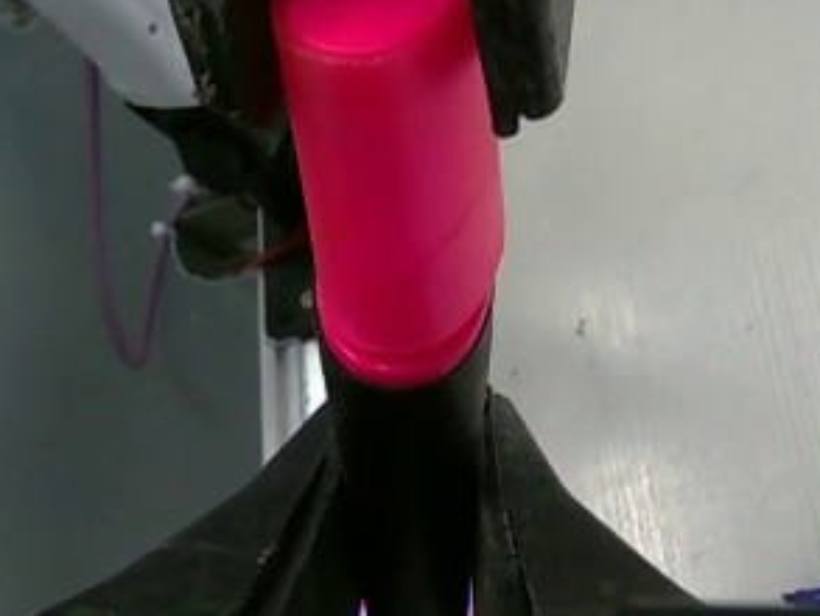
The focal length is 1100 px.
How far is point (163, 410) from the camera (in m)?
0.647
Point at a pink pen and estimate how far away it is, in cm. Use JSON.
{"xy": [384, 77], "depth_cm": 7.7}
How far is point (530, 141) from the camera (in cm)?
61.3
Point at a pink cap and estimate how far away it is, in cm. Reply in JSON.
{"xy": [396, 144], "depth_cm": 8.2}
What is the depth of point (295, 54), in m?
0.079
